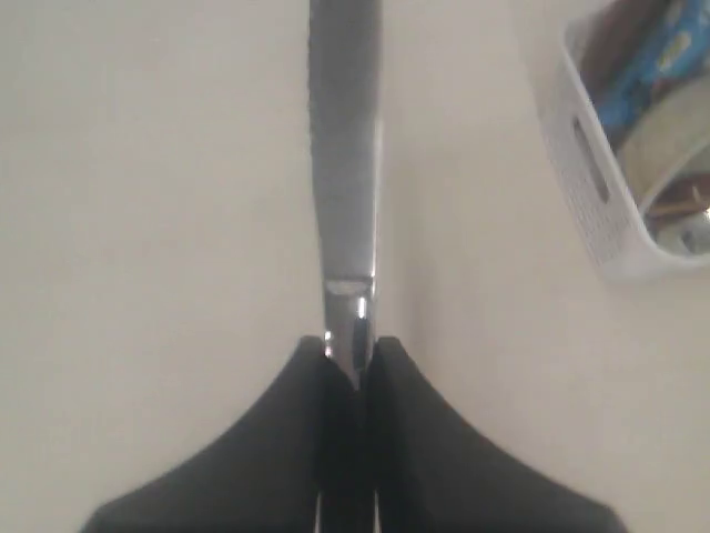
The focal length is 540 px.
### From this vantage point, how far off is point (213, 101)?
around 0.438 m

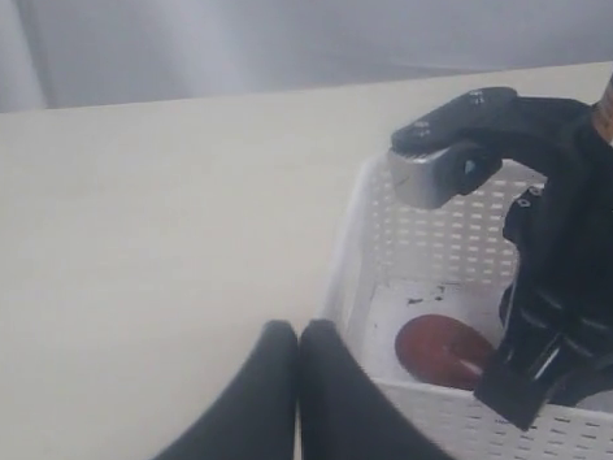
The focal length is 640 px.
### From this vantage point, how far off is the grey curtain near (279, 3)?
around 0.854 m

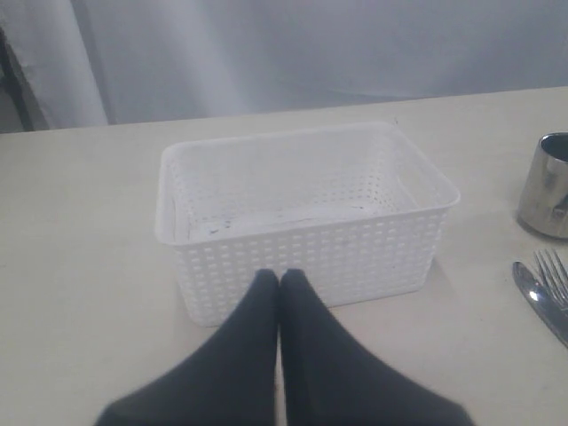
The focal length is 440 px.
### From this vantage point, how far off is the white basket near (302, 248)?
around 0.301 m

